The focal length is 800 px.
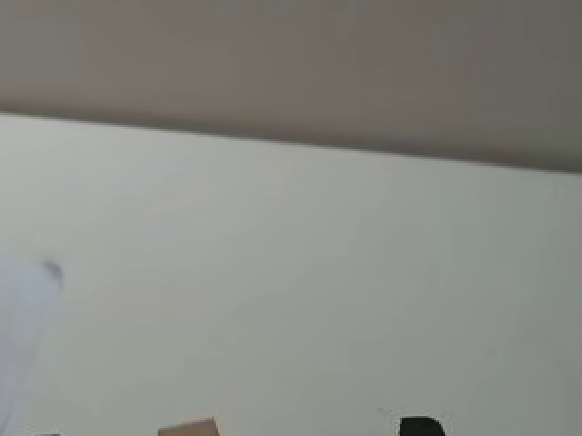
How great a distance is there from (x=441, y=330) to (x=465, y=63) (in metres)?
0.144

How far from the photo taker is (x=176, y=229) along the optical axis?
1.187ft

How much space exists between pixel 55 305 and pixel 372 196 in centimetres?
16.2

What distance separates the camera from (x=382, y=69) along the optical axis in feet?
1.347

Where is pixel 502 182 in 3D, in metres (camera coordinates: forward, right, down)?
(0.415, 0.106, -0.018)

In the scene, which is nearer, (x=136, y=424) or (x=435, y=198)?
(x=136, y=424)

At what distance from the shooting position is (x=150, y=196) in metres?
0.376

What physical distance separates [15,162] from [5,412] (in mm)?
146

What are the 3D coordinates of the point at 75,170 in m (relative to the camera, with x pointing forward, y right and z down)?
(0.383, -0.106, -0.023)

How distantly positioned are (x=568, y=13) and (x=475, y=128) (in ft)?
0.243

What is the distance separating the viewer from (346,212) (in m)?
0.383

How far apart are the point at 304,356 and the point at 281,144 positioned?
0.447 ft

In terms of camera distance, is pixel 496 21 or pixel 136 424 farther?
pixel 496 21

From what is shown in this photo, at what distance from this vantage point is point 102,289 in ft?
1.082

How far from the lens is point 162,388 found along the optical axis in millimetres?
298

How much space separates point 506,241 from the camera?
0.383 metres

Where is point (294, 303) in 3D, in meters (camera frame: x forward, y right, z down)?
(0.338, 0.001, 0.037)

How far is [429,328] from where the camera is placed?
0.338 meters

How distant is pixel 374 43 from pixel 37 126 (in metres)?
0.177

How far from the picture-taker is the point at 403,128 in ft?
1.423

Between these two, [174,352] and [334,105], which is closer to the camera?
[174,352]
